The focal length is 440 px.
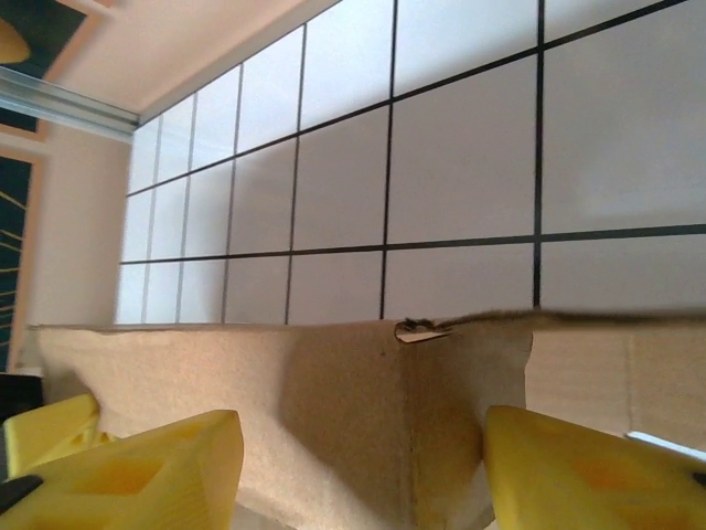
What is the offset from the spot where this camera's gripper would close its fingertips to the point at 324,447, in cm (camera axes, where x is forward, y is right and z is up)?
(0.1, -0.8, -0.4)

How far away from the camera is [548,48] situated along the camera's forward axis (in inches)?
8.78

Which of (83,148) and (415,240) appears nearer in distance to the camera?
(415,240)

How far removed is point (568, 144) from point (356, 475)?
192 millimetres

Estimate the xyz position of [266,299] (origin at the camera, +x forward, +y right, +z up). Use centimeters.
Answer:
(37.5, -7.4, -2.6)

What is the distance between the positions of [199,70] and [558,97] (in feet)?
1.429

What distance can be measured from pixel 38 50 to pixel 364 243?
1.672 feet

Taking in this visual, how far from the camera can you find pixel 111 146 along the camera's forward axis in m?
0.687

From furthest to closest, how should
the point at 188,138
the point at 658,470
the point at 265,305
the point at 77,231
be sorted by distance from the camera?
the point at 77,231
the point at 188,138
the point at 265,305
the point at 658,470

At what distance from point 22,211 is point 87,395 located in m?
0.543

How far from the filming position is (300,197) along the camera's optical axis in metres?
0.354

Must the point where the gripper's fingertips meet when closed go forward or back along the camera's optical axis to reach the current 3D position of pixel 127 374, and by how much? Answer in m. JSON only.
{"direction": "forward", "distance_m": 0.080}

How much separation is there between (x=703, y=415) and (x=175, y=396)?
197mm

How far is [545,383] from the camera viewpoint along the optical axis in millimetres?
209

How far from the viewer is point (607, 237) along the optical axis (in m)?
0.196

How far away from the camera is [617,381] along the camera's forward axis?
0.618 feet

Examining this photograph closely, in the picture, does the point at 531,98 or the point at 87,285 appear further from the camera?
the point at 87,285

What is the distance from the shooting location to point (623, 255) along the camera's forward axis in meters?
0.191

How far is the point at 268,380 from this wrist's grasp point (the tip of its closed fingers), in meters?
0.029

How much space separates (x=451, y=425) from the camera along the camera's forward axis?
0.286 feet

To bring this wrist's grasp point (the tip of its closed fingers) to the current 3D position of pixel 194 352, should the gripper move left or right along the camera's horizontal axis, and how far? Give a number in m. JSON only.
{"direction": "left", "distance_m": 0.051}

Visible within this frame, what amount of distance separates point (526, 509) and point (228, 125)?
0.449 meters

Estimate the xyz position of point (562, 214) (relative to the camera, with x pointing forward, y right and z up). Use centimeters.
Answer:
(21.1, 10.2, 2.7)

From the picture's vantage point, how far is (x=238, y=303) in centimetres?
40.5

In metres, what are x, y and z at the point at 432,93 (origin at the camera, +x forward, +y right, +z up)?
(0.271, 0.050, 0.110)

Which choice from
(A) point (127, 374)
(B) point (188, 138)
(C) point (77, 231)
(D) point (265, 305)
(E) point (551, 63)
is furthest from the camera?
(C) point (77, 231)

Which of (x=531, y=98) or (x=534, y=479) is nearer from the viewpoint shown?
(x=534, y=479)
